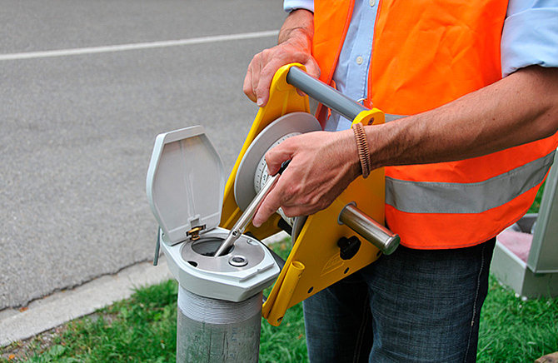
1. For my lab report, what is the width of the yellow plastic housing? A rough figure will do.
20 centimeters
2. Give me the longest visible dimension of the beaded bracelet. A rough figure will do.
6 centimeters
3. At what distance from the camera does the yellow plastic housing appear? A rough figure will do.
105 centimeters
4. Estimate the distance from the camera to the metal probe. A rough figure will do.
104 centimeters
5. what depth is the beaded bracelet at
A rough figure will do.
100 centimeters
